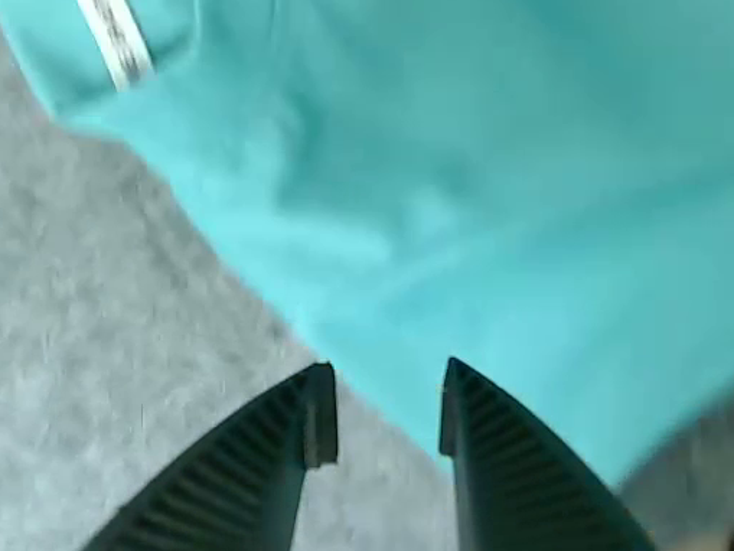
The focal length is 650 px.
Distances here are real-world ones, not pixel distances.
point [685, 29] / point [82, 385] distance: 199 mm
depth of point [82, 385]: 207 mm
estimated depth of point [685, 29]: 159 mm
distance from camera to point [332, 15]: 150 mm
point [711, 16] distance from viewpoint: 158 mm
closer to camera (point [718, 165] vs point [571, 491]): point [571, 491]
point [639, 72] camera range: 163 mm
